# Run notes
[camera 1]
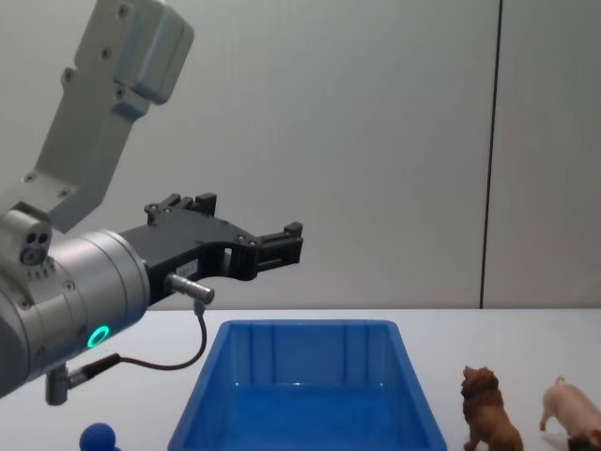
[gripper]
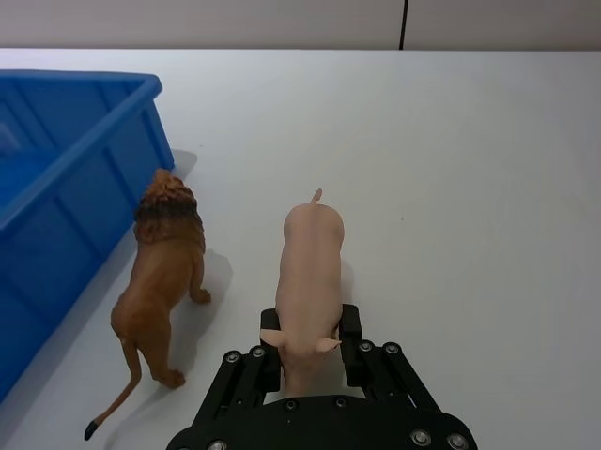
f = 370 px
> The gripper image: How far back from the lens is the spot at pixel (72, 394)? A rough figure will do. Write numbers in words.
eighteen centimetres
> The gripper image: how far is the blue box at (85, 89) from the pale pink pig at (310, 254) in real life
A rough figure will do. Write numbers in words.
twenty-three centimetres
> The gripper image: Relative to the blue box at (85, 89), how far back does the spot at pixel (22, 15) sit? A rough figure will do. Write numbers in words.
twenty-two centimetres
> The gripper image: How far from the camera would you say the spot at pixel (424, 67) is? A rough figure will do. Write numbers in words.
forty centimetres
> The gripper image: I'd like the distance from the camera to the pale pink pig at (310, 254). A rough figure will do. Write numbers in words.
seventeen centimetres
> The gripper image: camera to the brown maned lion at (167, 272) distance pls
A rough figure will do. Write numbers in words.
seventeen centimetres
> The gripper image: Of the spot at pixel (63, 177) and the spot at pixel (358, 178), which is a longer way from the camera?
the spot at pixel (358, 178)
